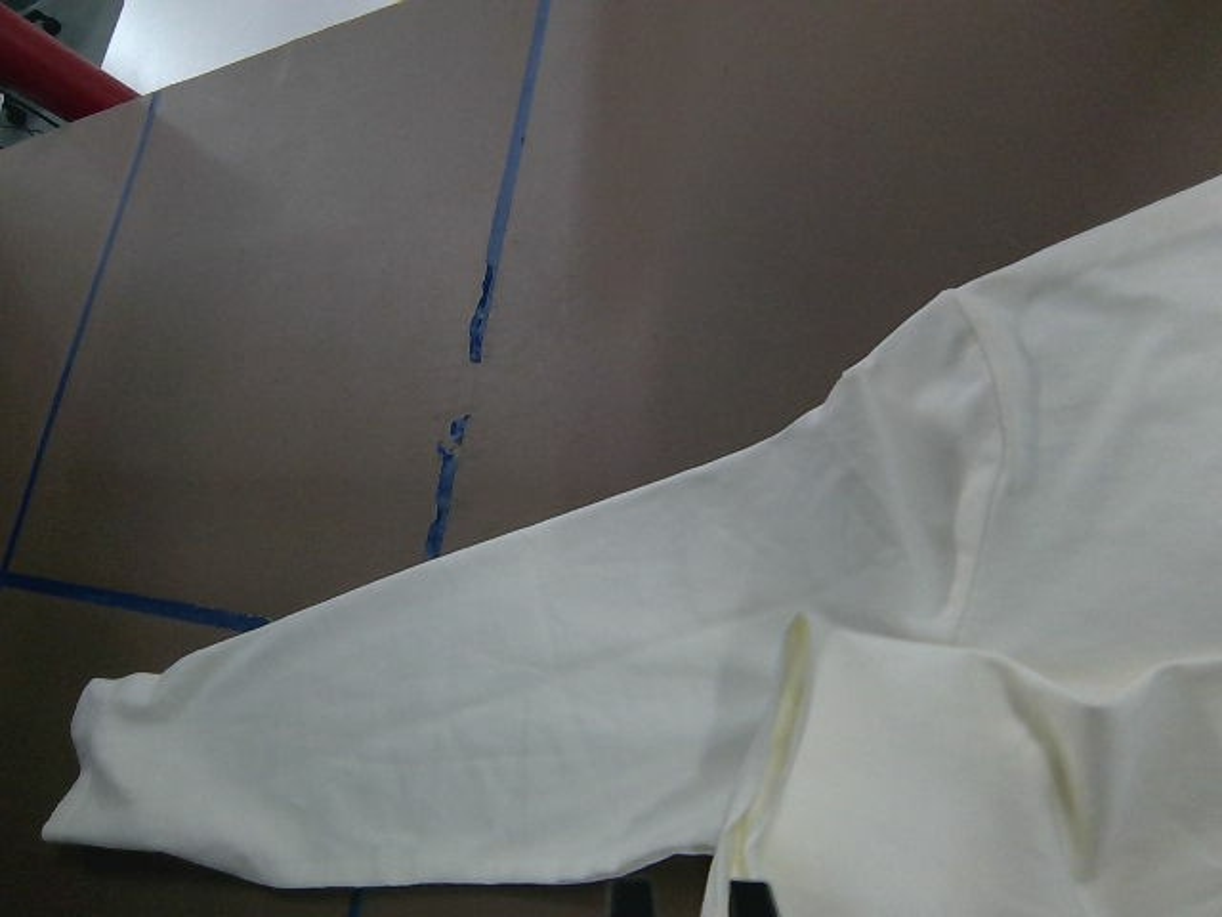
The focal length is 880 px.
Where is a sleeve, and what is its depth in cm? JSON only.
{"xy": [527, 707], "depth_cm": 36.8}
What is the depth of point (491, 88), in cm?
49.8
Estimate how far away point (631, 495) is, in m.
0.371
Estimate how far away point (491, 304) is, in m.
0.448
